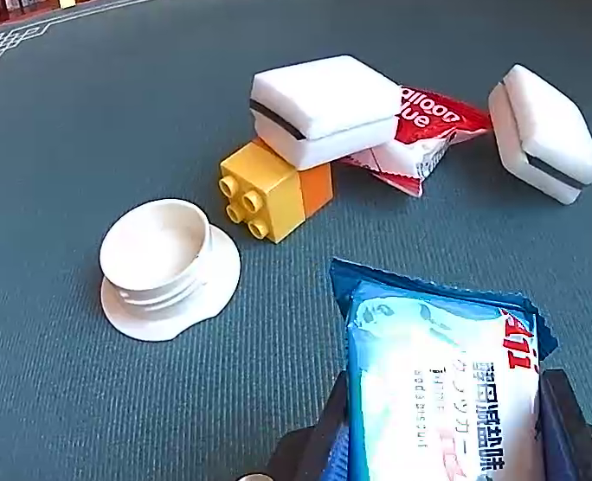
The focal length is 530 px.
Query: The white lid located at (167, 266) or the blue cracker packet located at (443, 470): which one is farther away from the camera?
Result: The white lid
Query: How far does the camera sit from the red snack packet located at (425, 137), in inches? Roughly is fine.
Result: 10 inches
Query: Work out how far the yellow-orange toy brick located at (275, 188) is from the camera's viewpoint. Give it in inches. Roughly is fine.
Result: 9 inches
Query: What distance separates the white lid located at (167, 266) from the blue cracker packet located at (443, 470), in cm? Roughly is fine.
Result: 15 centimeters
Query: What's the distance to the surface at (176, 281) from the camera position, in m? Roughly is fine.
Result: 0.21 meters
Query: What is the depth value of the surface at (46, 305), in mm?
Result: 236 millimeters
